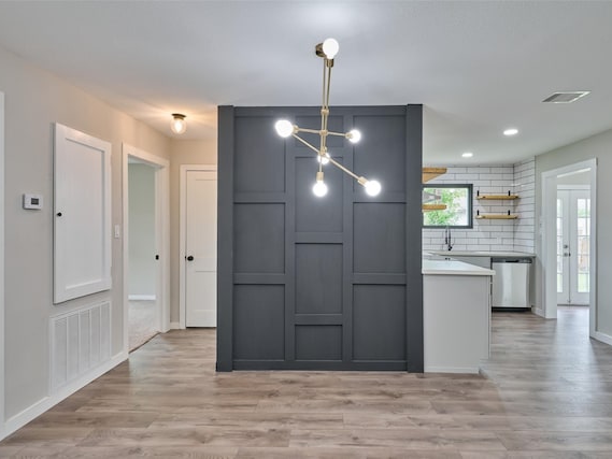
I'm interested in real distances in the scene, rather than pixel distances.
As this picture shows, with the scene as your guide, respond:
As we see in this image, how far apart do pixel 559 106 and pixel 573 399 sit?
2.47 meters

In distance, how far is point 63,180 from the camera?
9.77 feet

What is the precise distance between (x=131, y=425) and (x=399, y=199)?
8.77 feet

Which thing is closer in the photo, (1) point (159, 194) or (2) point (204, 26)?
(2) point (204, 26)

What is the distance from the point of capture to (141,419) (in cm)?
267

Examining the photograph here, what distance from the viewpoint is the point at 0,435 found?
7.92ft

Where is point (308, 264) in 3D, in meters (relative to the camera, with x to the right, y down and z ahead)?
(0.02, 0.32, 3.56)

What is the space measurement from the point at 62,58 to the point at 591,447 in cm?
410

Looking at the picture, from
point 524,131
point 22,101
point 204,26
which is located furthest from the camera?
point 524,131

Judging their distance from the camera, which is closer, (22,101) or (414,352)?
(22,101)

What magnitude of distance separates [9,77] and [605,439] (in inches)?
171

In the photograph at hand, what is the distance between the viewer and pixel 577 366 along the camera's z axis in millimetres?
3624

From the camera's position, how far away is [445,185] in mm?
6614

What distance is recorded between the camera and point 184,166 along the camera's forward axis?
16.6 ft

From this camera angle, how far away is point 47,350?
9.31 feet

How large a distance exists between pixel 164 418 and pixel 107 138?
2.46m

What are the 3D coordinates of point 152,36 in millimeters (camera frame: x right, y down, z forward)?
(-889, -1121, 2290)

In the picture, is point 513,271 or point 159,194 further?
point 513,271

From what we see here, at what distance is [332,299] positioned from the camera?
355cm

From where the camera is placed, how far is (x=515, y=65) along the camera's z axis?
8.48 feet

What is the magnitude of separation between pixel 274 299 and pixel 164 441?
4.81 ft

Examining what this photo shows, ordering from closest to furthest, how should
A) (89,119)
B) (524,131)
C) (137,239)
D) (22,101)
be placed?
(22,101), (89,119), (524,131), (137,239)

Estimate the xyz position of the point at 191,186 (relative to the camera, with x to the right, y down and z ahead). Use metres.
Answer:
(-1.46, -0.55, 5.08)
